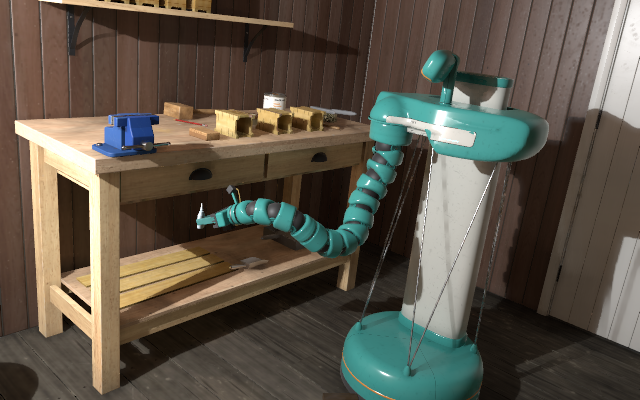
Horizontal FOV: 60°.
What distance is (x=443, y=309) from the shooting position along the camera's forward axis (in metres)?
2.128

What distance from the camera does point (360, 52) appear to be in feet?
11.092

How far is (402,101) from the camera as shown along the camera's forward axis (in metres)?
1.888

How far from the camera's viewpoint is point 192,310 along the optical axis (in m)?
2.201

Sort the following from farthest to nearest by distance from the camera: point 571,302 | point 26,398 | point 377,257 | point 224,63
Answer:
point 377,257 > point 571,302 > point 224,63 > point 26,398

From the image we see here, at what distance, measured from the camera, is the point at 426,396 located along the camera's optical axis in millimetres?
1927

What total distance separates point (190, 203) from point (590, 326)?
210.4cm

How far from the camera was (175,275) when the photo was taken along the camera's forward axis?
236.1cm

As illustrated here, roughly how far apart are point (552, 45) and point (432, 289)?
4.668ft

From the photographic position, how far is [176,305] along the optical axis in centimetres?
213.2

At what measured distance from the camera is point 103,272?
1.829m

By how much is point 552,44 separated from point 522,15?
21.9 cm

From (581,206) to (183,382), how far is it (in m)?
2.028

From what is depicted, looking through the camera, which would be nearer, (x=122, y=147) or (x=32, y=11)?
(x=122, y=147)

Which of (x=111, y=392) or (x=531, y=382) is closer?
(x=111, y=392)

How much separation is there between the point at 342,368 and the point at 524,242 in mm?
1346

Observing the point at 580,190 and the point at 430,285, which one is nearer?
the point at 430,285

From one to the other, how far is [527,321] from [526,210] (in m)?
0.576

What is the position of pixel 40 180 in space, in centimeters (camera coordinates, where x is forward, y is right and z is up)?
(206.1, -104.3, 7.3)

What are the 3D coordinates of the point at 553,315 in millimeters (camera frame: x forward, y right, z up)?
(2908, 1230, -608)

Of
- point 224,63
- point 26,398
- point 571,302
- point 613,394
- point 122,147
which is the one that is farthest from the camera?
point 571,302

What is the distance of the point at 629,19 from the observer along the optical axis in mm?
2469

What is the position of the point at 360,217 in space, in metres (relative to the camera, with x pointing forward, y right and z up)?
(1.922, 0.141, -0.061)
